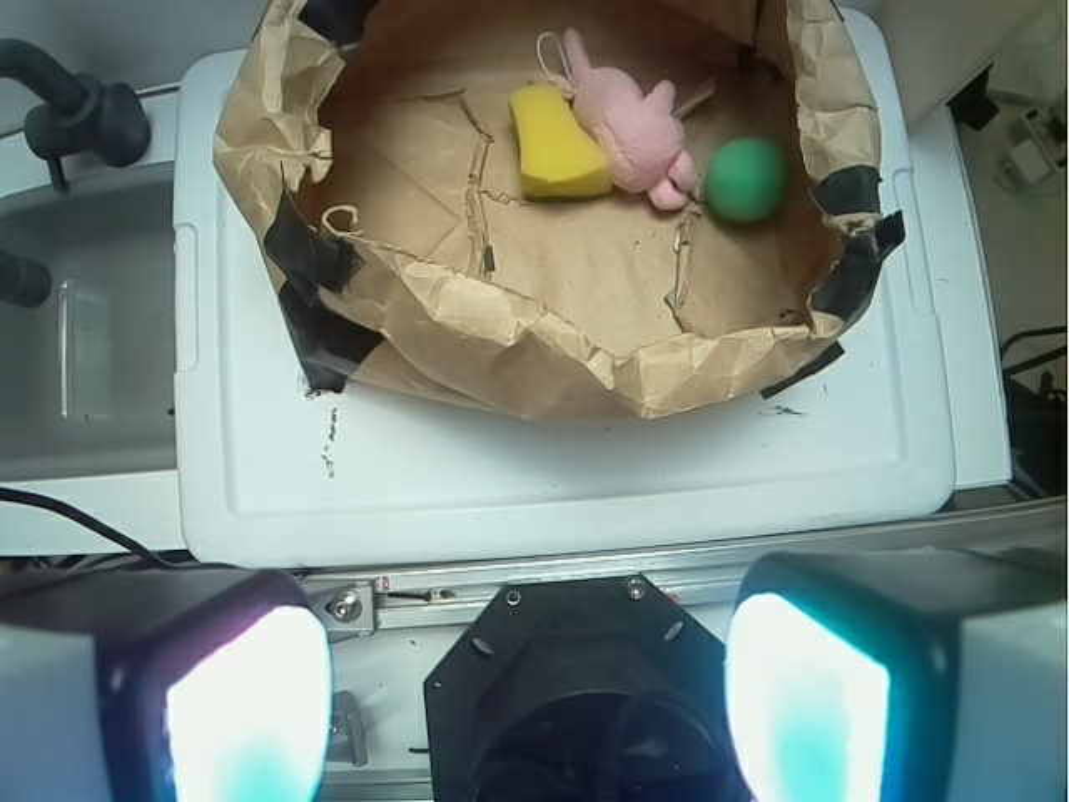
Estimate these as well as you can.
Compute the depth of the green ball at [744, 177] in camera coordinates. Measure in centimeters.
Maybe 26.1 cm.
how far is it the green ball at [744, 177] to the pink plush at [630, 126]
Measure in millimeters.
They're about 60 mm apart.
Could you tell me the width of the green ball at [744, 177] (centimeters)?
Maybe 3.8 cm.
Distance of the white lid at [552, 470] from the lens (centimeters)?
It's about 28.2 cm away.
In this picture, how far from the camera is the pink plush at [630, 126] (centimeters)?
26.1 cm or so.
